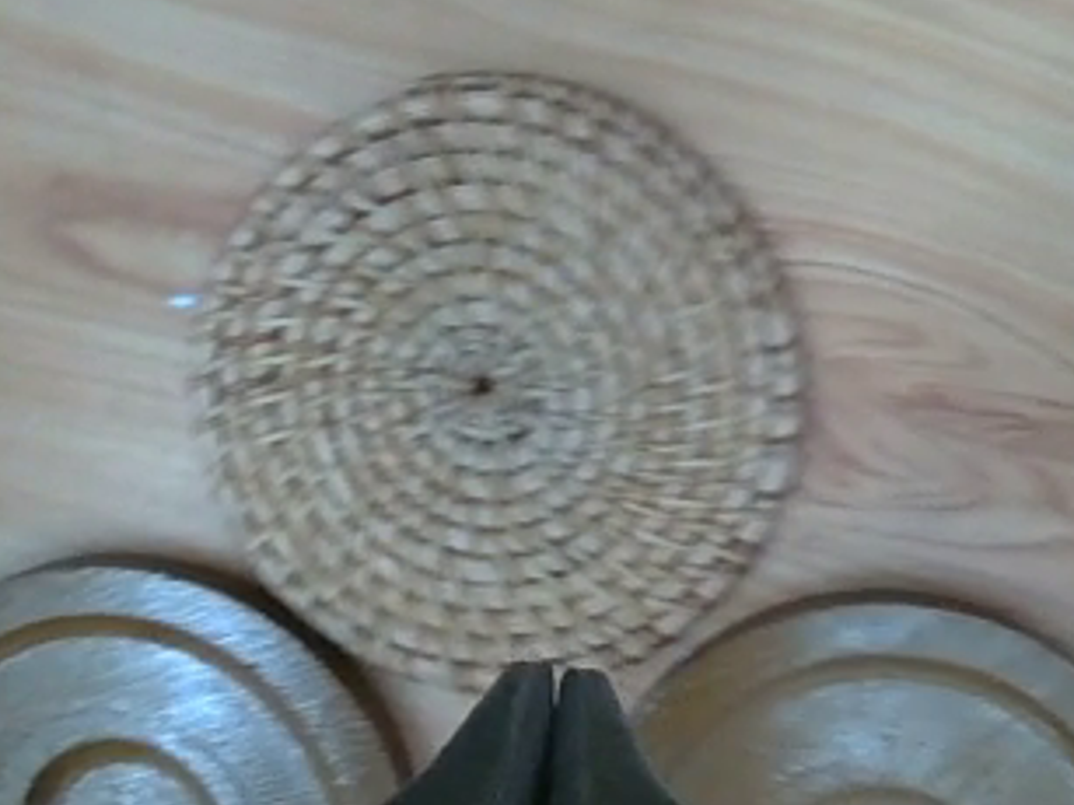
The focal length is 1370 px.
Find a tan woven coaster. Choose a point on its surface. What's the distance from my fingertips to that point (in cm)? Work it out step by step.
Where the fingertips would meet: pixel (553, 702), depth ≈ 14.9 cm
Tan woven coaster: pixel (502, 383), depth ≈ 24.1 cm
Forward = object depth - fingertip depth = 24.1 - 14.9 = 9.2 cm
Right of the fingertips ≈ -1.3 cm
Down from the fingertips ≈ -4.4 cm
Distance = √(forward² + right² + down²) = √(9.2² + (-1.3)² + (-4.4)²) = 10.3 cm
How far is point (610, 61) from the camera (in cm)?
23.0
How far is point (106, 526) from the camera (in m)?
0.253
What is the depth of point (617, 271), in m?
0.233
